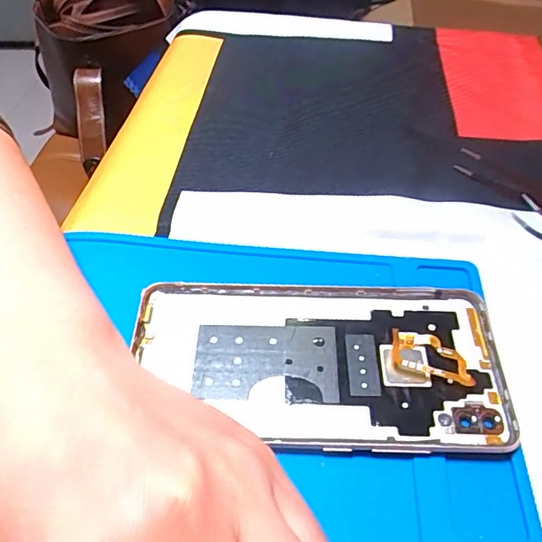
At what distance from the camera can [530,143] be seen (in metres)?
0.331

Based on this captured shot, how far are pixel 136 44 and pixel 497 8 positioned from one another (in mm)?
668

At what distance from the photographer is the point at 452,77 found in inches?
15.18

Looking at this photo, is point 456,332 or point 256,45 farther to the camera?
point 256,45

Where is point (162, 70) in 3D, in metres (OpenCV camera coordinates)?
(-0.079, -0.146, 0.375)

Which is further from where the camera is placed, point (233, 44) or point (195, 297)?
point (233, 44)

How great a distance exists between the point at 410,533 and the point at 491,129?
0.851 feet

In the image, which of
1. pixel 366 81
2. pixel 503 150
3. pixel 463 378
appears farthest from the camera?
pixel 366 81

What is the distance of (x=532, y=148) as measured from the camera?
329mm

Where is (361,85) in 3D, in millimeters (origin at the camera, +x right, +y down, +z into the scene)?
(66, -136, 377)

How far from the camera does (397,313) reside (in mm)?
232

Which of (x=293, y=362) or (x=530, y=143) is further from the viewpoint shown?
(x=530, y=143)

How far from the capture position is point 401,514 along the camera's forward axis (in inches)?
7.18

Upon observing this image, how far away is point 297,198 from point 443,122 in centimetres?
12.4

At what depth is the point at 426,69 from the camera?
384 mm

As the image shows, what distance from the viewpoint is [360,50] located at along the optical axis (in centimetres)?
42.5

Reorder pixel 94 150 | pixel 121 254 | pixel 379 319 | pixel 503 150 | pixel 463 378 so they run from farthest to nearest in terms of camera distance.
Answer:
pixel 94 150
pixel 503 150
pixel 121 254
pixel 379 319
pixel 463 378

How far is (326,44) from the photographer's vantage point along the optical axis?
16.77 inches

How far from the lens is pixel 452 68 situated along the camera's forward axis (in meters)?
0.395

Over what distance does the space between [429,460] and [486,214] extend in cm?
15.9

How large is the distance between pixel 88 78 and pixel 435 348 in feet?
2.085

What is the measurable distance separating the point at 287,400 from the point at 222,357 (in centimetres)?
3.3

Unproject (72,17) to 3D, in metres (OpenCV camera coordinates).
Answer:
(-0.287, -0.366, 0.742)
